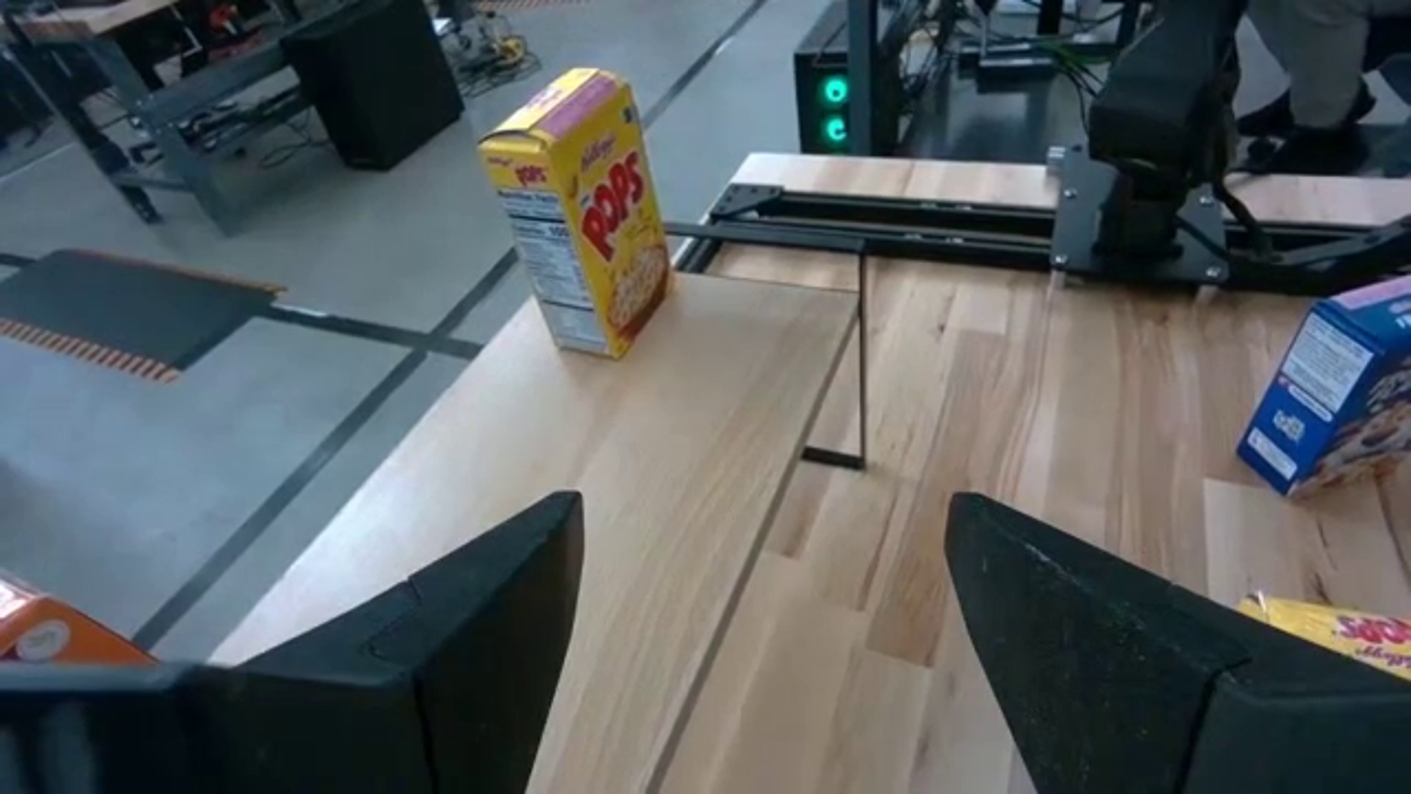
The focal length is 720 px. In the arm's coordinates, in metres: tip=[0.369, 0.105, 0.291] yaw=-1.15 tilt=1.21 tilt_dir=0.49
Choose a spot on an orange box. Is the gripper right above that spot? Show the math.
Orange box: at (51, 631)
Going straight down, the gripper lands: below the picture
Gap right in the picture ≈ -0.178 m
Gap up in the picture ≈ 0.023 m
Picture right, in the arm's axes = (cos(yaw), sin(yaw)) = (cos(-1.15), sin(-1.15)) = (0.408, -0.913)
Picture up, in the arm's axes = (-sin(yaw), cos(yaw)) = (0.913, 0.408)
Move = gap right × picture right + gap up × picture up = -0.178 × (0.408, -0.913) + 0.023 × (0.913, 0.408) = (-0.052, 0.172) m
Goal = tip + move = (0.369, 0.105) + (-0.052, 0.172) = (0.317, 0.277) m
Length of the move = √((-0.052)² + 0.172²) = 0.180 m
Lined up (within 0.02 m)? 0.180 ≥ 0.02, so no
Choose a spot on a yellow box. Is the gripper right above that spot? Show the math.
Yellow box: at (565, 151)
Going straight down, the gripper lands: below the picture
Gap right in the picture ≈ -0.079 m
Gap up in the picture ≈ 0.239 m
Picture right, in the arm's axes = (cos(yaw), sin(yaw)) = (cos(-1.15), sin(-1.15)) = (0.408, -0.913)
Picture up, in the arm's axes = (-sin(yaw), cos(yaw)) = (0.913, 0.408)
Move = gap right × picture right + gap up × picture up = -0.079 × (0.408, -0.913) + 0.239 × (0.913, 0.408) = (0.186, 0.170) m
Goal = tip + move = (0.369, 0.105) + (0.186, 0.170) = (0.555, 0.275) m
Length of the move = √(0.186² + 0.170²) = 0.252 m
Lined up (within 0.02 m)? 0.252 ≥ 0.02, so no
